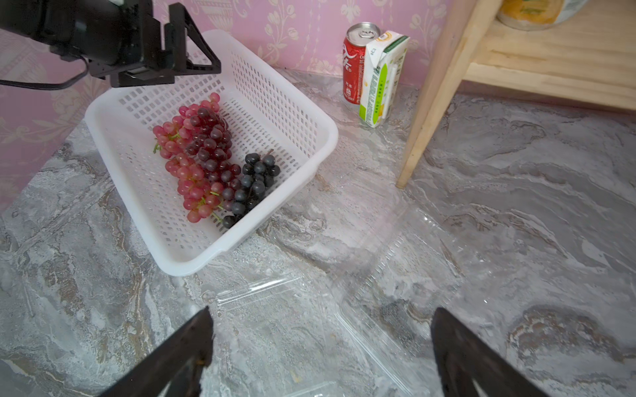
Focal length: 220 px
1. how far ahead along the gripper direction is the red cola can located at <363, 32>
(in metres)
Close to 0.363 meters.
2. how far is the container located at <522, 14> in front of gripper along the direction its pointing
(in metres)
0.143 meters.
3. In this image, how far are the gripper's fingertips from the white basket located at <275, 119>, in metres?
Approximately 0.373 meters.
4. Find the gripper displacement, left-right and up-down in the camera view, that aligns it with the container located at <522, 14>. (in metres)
Jog 0.150 meters right and 0.126 meters up.
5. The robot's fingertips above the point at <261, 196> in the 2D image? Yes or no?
No.
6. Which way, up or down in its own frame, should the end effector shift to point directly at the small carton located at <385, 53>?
Shift up.
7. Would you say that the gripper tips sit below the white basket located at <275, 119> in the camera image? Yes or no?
Yes.
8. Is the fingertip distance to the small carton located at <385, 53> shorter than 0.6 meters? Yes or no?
yes
